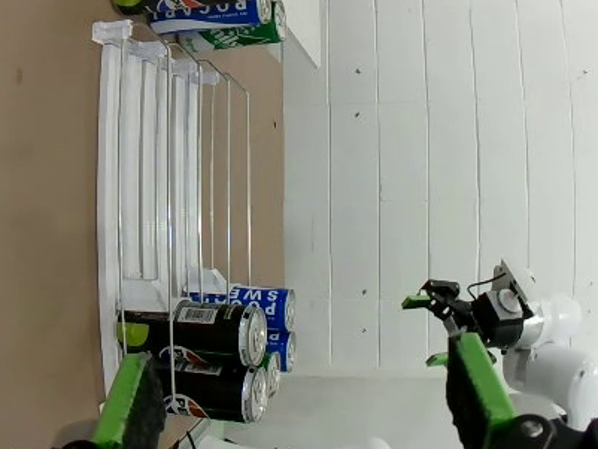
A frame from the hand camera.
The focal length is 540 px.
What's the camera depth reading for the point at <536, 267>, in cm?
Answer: approx. 201 centimetres
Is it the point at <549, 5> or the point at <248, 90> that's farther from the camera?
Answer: the point at <549, 5>
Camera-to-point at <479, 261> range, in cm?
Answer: approx. 206 centimetres
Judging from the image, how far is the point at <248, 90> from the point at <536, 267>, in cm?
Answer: approx. 156 centimetres
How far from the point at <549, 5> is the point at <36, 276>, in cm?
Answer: approx. 220 centimetres
